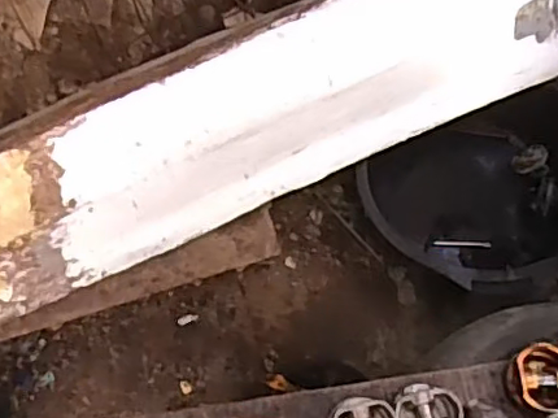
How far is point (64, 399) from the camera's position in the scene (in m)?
1.312

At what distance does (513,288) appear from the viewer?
1341mm

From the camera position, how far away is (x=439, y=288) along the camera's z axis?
1.389 meters

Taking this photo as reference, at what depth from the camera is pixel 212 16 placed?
1453 mm

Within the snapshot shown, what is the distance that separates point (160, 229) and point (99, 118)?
0.247 meters

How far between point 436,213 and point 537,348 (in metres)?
0.623

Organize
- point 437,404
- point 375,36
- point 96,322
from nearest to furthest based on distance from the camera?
point 437,404 < point 375,36 < point 96,322

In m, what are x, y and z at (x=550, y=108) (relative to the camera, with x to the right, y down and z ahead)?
(0.522, -0.194, 1.425)

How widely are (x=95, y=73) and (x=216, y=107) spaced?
351 mm

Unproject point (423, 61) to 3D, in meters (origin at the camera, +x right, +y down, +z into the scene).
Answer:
(0.252, -0.258, 1.281)

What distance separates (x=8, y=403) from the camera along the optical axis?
1.301 meters

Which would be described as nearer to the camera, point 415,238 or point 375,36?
point 375,36

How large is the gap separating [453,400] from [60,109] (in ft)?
2.380

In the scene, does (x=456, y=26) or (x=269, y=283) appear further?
(x=269, y=283)

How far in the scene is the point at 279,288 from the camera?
1.406 m

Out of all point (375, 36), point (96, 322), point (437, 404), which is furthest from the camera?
point (96, 322)

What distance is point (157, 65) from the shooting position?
1186 millimetres

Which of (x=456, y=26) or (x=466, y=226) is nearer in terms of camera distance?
(x=456, y=26)

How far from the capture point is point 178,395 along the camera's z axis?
1331mm

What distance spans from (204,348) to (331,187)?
0.410 metres

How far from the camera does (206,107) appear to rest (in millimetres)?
1154

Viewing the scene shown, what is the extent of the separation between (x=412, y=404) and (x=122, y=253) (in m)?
0.612

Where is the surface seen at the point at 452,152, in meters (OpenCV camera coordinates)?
(0.339, -0.112, 1.449)
